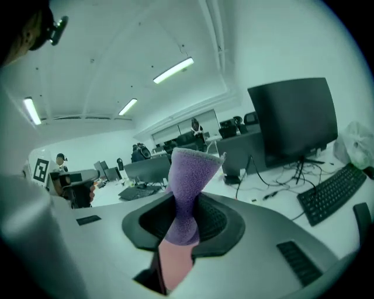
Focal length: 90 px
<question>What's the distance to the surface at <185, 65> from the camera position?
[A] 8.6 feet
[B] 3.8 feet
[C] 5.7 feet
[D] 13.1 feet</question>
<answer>C</answer>
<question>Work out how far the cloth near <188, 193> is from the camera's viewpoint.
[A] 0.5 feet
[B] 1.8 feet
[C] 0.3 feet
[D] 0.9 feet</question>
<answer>C</answer>
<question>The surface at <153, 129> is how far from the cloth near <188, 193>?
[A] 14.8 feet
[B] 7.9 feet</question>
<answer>A</answer>
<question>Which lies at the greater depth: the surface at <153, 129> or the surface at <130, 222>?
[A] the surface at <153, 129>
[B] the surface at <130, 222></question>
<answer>A</answer>
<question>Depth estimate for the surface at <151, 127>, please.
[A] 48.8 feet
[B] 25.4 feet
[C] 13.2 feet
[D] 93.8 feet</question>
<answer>C</answer>
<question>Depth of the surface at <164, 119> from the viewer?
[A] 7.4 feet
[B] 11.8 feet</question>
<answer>B</answer>
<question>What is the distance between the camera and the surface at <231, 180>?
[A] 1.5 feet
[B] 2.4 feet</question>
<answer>A</answer>
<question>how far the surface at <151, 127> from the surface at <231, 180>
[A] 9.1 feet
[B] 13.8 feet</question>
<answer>B</answer>
